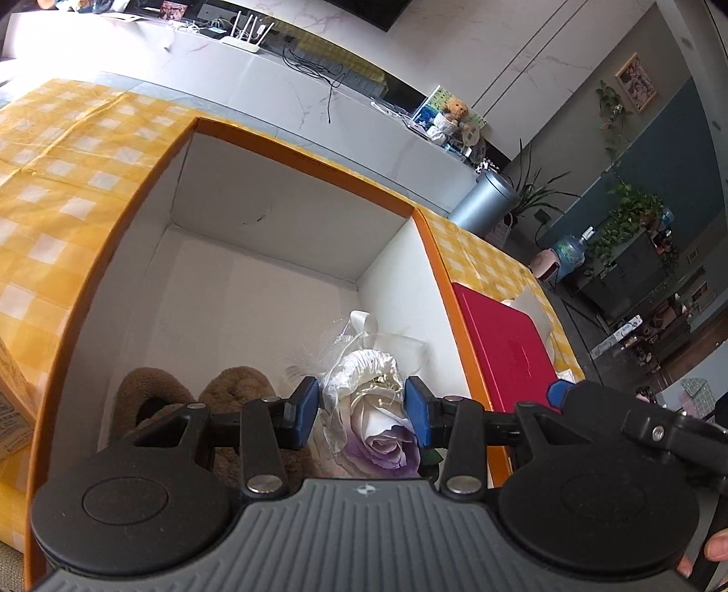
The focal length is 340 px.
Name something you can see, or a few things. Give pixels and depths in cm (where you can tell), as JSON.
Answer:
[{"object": "orange-edged white box", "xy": [254, 209], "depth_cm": 26.7}, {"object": "wrapped artificial rose", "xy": [379, 437], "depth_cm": 13.9}, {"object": "carton", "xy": [10, 410]}]

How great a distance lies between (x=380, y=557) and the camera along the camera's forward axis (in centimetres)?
4.5

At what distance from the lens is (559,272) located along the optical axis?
7.989 ft

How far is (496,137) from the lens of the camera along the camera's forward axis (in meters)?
1.808

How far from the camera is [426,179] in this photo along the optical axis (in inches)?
68.86

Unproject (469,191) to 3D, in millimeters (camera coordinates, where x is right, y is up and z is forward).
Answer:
(576, 624, 1768)

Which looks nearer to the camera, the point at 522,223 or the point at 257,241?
the point at 257,241

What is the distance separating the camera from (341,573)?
0.042 m

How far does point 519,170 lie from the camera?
1989 mm

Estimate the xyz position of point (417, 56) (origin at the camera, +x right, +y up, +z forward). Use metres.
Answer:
(0.268, 1.286, 1.414)

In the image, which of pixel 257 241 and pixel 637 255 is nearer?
pixel 257 241

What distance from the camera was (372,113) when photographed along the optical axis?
4.737 ft

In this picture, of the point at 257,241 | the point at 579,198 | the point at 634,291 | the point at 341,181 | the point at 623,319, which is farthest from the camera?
the point at 623,319

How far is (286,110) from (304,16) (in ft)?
1.758

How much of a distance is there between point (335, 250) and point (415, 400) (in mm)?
214

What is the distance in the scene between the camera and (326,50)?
4.487 ft

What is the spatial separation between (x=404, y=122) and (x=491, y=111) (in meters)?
0.581

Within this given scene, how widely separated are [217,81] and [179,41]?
0.294m
